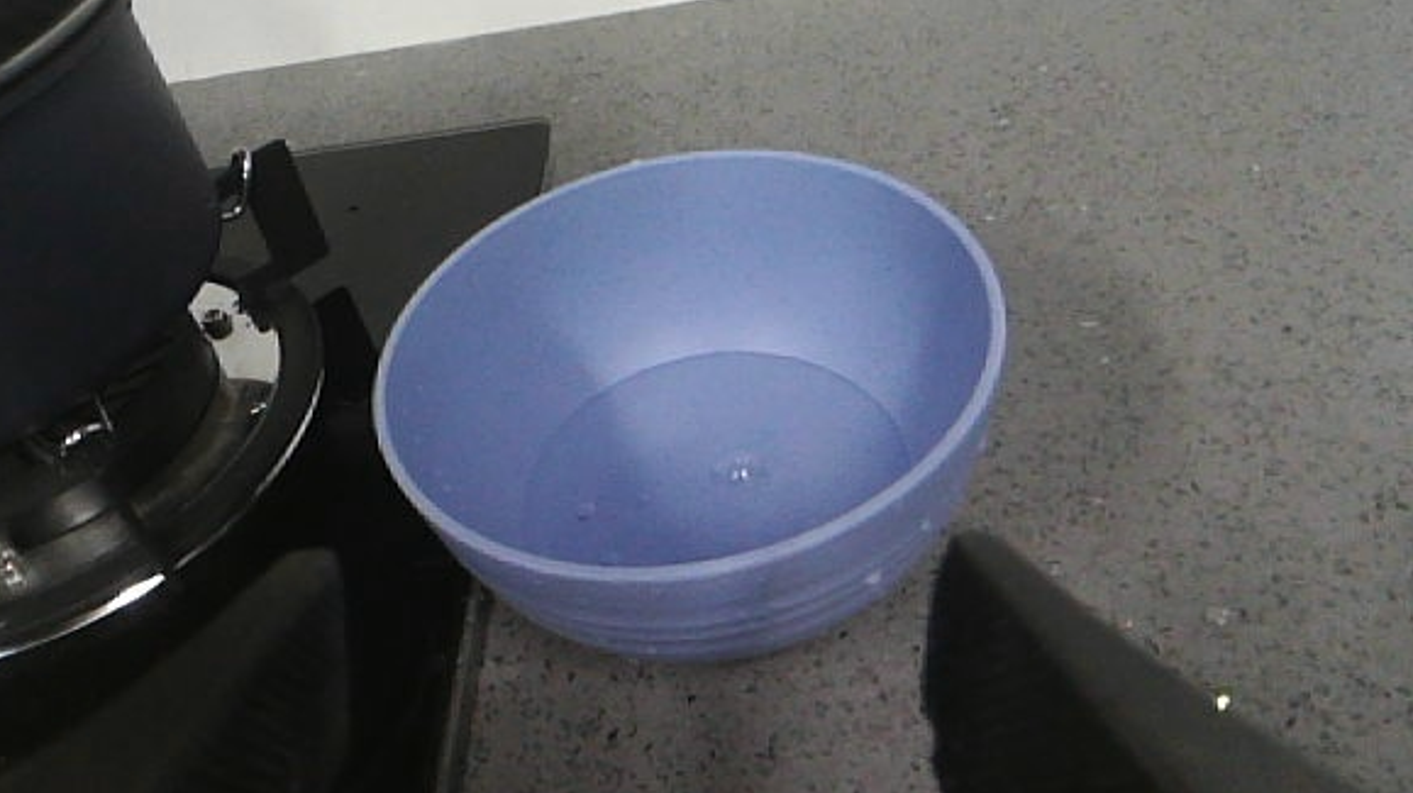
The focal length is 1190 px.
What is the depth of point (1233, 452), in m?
0.315
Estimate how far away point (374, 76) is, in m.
0.581
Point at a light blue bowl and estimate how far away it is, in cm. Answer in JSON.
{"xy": [682, 406], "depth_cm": 35.2}
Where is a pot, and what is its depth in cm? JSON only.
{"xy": [37, 206], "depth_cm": 28.2}
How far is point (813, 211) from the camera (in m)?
0.335
